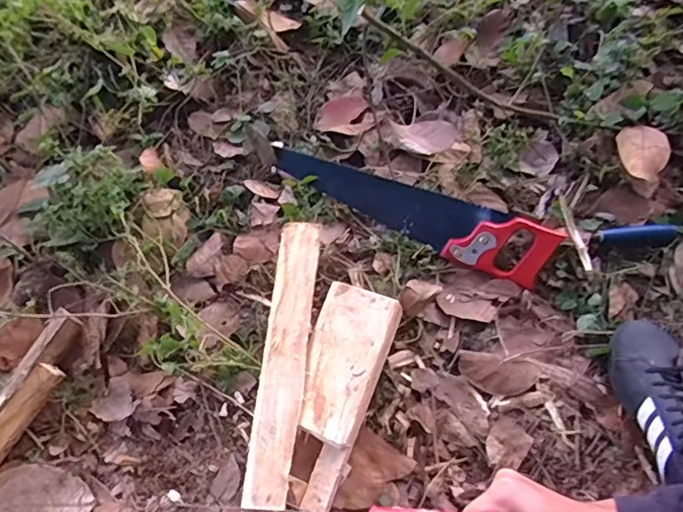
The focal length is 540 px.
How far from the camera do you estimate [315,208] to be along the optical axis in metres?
0.81

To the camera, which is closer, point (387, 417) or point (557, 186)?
point (387, 417)

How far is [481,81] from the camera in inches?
35.46

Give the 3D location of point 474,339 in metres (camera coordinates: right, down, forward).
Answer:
(0.174, 0.110, 0.714)

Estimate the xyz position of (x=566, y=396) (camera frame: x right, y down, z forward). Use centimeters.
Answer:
(28.1, 17.5, 67.8)

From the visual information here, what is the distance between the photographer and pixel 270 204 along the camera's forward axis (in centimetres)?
80.8

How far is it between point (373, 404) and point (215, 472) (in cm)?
21.3

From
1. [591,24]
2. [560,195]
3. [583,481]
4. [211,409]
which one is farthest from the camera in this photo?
[591,24]

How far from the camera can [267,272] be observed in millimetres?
776

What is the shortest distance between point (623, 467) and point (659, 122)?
49.0 centimetres

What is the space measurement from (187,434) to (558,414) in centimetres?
46.6

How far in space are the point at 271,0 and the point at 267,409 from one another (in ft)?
2.65

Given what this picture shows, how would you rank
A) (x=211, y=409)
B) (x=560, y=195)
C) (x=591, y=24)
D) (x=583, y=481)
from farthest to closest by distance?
(x=591, y=24), (x=560, y=195), (x=211, y=409), (x=583, y=481)

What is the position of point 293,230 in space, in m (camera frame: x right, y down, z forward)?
(-0.064, -0.034, 0.727)

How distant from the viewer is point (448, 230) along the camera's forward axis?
767mm

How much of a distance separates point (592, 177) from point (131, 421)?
72.0 cm

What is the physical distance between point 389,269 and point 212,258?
0.25m

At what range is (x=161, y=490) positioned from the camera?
671 millimetres

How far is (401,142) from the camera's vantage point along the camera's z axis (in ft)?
2.76

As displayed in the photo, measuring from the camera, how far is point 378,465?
2.158ft

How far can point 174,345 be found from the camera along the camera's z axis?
0.70 m

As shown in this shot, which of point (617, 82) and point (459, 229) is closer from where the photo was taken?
point (459, 229)

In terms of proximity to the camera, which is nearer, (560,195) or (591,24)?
(560,195)
